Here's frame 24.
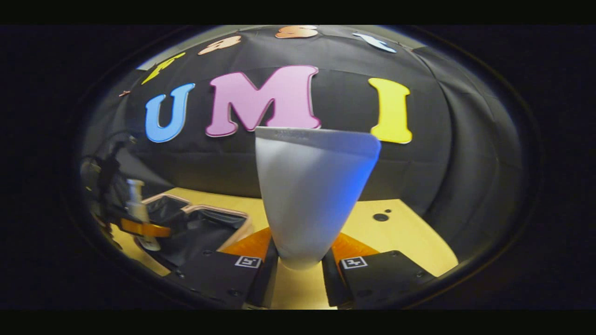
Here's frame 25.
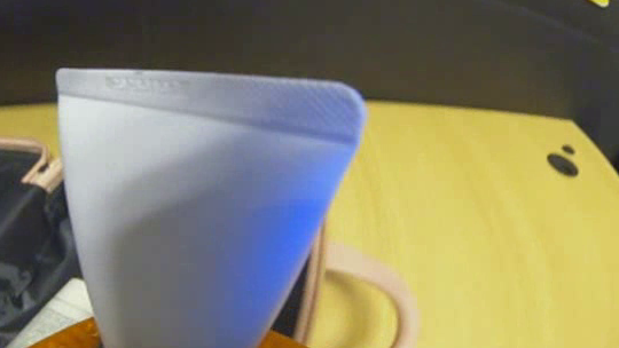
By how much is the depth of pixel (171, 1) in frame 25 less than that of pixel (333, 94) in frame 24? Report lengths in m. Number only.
0.057
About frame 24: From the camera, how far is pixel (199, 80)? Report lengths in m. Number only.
0.388
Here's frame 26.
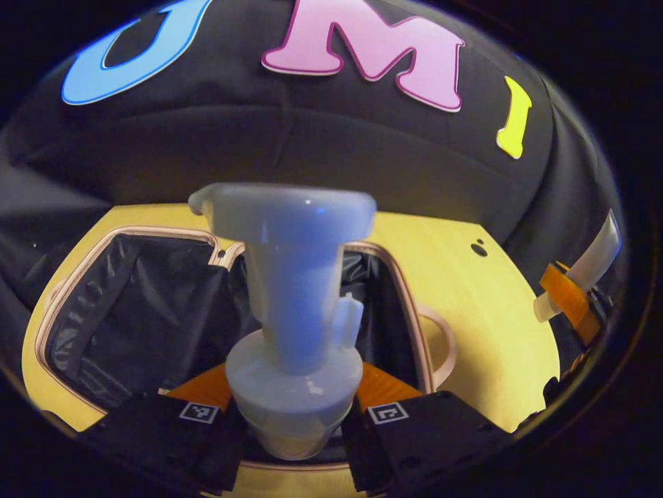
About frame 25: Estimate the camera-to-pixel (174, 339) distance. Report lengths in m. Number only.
0.067
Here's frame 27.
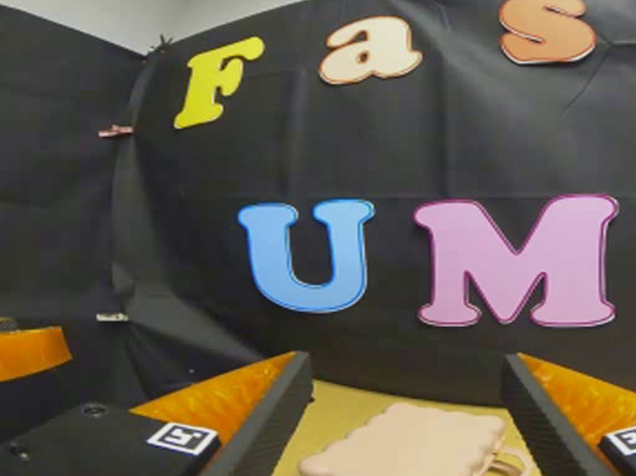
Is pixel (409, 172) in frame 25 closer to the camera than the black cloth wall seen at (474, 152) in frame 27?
Yes.
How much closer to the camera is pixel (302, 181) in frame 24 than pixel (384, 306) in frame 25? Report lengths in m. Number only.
0.210
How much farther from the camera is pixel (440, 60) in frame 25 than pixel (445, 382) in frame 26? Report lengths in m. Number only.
0.240
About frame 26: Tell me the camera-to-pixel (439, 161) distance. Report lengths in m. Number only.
0.403
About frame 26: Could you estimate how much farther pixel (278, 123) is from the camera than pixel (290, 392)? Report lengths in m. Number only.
0.229
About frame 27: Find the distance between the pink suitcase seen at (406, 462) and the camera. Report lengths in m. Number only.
0.491
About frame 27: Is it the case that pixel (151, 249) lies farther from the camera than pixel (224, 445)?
Yes.
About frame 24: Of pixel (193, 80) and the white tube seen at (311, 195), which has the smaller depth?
white tube seen at (311, 195)
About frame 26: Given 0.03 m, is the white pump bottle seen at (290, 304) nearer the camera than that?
No.
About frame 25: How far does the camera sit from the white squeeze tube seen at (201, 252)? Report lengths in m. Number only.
0.055
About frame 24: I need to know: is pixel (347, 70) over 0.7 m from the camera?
No.
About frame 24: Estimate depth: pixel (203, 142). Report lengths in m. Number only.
0.477
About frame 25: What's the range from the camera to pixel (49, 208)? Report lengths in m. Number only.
0.273
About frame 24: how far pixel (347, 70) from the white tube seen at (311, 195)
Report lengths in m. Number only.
0.529
